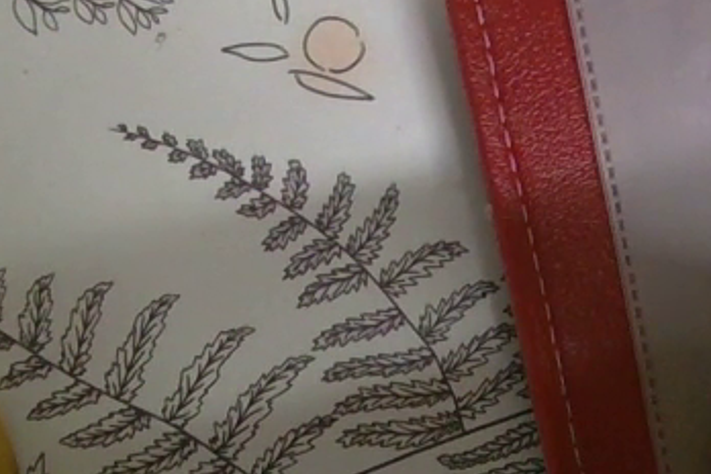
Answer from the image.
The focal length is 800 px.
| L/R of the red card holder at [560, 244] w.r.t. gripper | right |
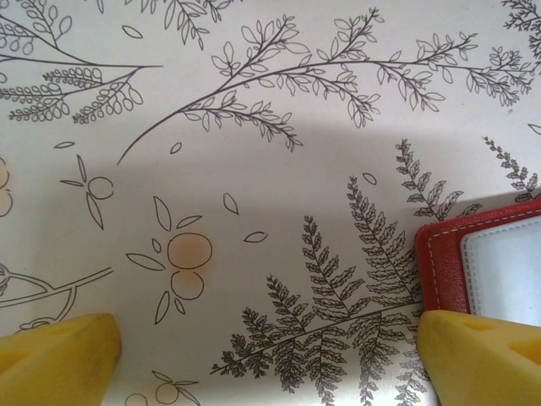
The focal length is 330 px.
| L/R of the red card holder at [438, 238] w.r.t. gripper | right |
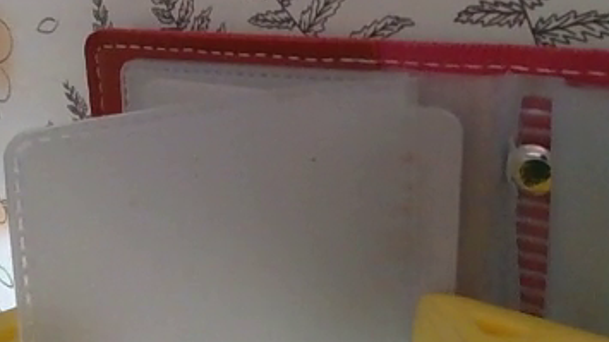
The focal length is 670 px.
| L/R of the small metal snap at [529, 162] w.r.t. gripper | right |
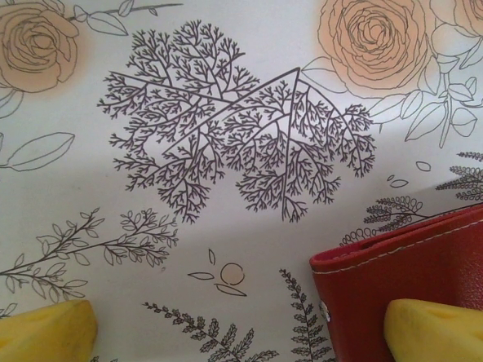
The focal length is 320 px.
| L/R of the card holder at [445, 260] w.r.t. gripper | right |
